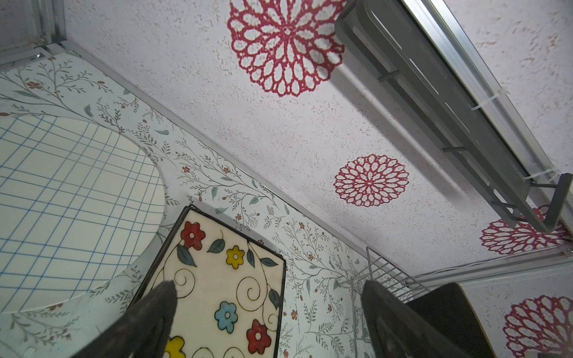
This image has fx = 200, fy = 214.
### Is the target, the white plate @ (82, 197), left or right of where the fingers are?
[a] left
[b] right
a

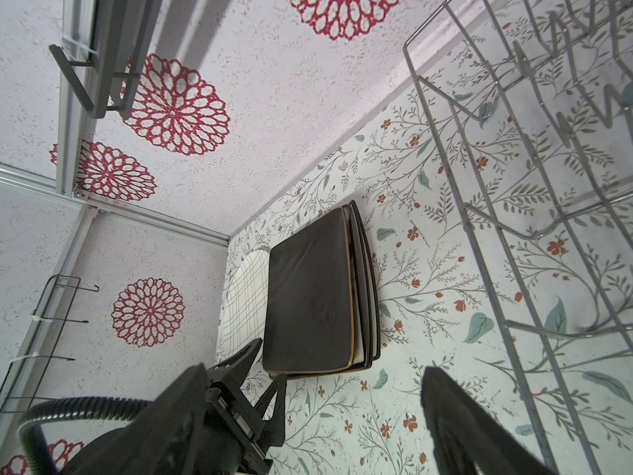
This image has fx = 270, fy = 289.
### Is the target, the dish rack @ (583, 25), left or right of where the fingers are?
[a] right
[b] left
a

